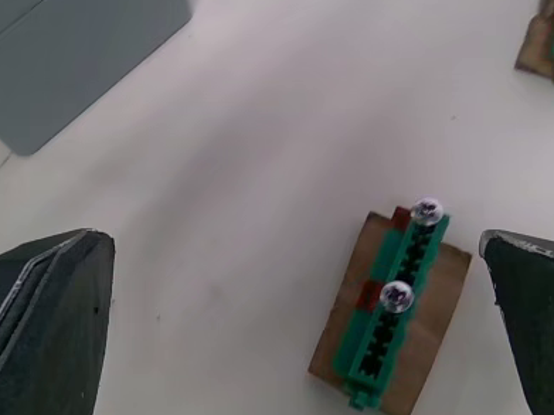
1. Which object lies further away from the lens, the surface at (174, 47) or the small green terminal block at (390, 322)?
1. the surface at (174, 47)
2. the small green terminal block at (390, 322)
1
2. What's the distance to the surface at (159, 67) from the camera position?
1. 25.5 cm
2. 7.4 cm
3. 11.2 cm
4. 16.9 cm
4
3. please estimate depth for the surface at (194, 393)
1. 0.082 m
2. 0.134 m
2
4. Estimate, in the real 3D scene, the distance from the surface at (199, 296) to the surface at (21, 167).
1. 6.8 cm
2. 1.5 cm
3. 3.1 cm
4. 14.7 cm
1
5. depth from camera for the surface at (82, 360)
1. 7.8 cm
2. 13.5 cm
1
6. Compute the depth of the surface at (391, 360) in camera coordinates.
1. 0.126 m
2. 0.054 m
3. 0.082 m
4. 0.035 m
1
